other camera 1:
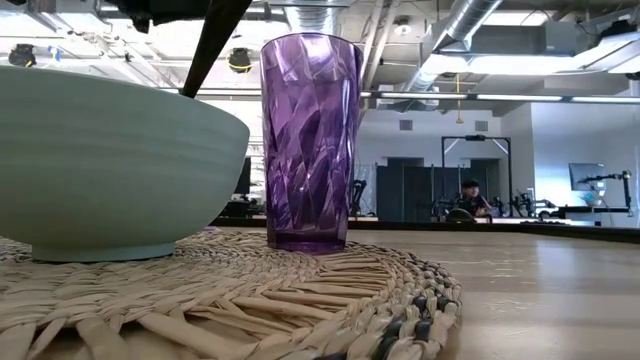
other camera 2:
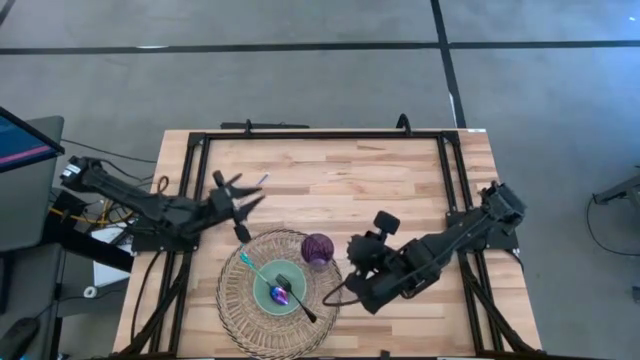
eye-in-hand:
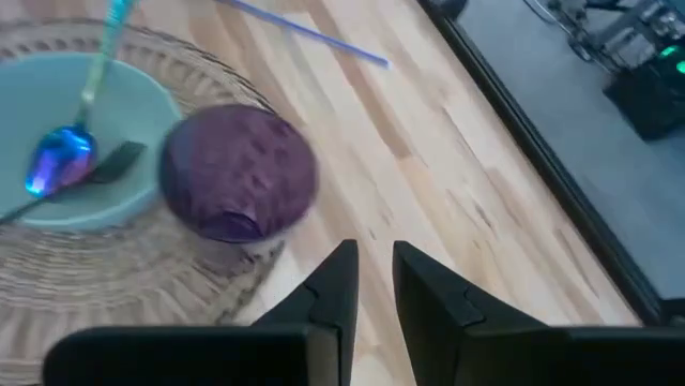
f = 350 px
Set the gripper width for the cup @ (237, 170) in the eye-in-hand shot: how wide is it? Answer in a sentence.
Side to side, the width of the cup @ (237, 170) in the eye-in-hand shot is about 8.9 centimetres.
